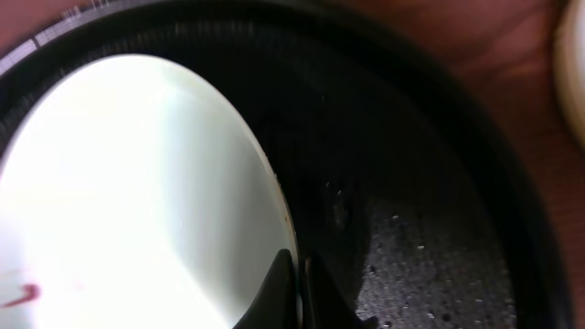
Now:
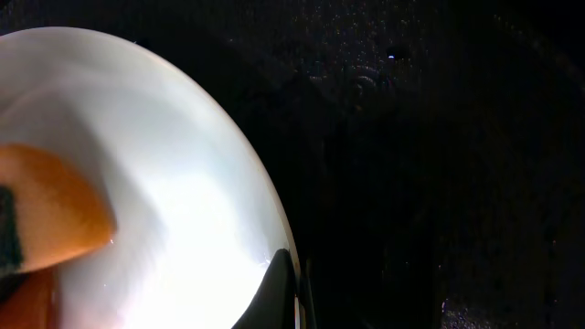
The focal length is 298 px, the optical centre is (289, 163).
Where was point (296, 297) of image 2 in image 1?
on the gripper
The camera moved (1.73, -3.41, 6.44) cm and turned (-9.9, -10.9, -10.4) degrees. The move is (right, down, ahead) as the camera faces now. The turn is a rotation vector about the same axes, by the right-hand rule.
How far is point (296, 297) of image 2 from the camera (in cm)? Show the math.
In image 1: it moves with the camera, so can't triangulate
Estimated depth ~ 6.5 cm
